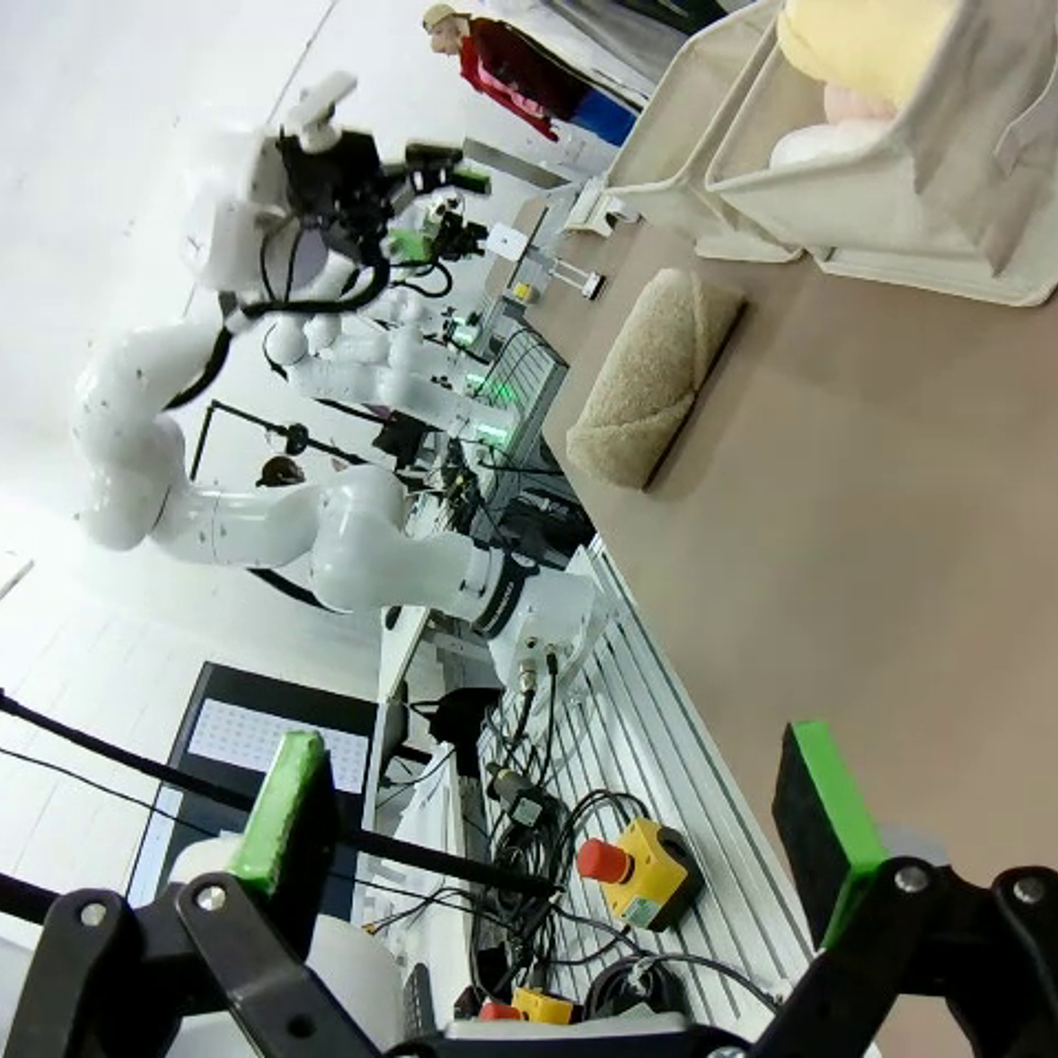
The range from the camera to the beige towel located at (675, 331) is 69.6 centimeters.
In the real world, the longest dimension of the beige towel located at (675, 331) is about 20.2 centimeters.
To grasp the beige towel located at (675, 331), the gripper must open about 8.7 centimeters.
